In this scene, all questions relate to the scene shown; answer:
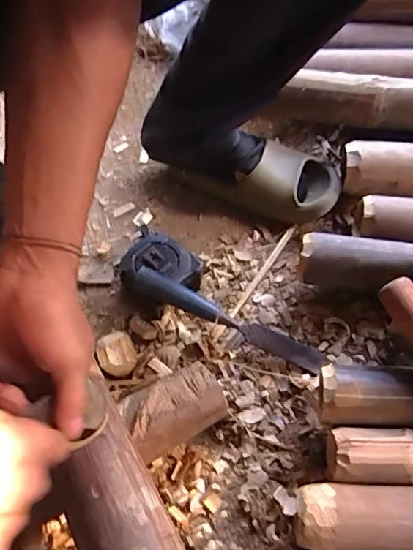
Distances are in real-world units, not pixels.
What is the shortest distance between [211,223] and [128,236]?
0.366 ft

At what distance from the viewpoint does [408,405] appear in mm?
393

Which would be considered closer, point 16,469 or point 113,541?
point 16,469

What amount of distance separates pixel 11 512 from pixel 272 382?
0.309 metres

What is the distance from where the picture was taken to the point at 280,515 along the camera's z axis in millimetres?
406

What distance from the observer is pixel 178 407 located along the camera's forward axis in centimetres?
42.7

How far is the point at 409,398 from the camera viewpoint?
39.1 cm

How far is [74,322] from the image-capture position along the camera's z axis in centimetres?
31.1

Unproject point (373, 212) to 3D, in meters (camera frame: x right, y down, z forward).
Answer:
(0.189, -0.070, 0.516)

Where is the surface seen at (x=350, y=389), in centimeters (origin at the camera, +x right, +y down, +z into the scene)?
(13.3, 10.6, 40.6)

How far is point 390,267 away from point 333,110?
0.234 m

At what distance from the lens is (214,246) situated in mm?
605

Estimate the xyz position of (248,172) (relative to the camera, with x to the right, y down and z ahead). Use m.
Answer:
(0.054, -0.129, 0.595)

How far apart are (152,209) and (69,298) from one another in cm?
34.4

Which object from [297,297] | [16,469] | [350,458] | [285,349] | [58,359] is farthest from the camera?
[297,297]

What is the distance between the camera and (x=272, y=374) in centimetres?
49.2

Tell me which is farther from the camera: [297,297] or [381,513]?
[297,297]

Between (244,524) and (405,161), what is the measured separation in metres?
0.449

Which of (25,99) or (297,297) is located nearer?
(25,99)

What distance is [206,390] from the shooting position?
43.6 cm

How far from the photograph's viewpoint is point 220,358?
49.5 centimetres

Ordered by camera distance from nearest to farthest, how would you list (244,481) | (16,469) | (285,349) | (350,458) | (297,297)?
(16,469)
(350,458)
(244,481)
(285,349)
(297,297)

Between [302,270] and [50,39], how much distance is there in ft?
1.057
